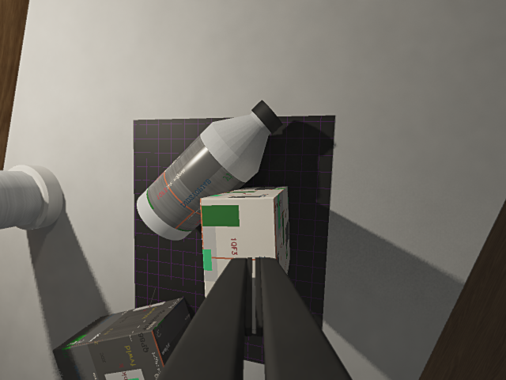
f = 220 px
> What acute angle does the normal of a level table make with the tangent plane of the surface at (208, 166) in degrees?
81
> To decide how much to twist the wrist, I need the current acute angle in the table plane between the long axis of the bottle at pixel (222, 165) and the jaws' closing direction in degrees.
41
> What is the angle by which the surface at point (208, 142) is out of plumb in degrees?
69
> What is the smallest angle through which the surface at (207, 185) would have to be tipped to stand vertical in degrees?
61
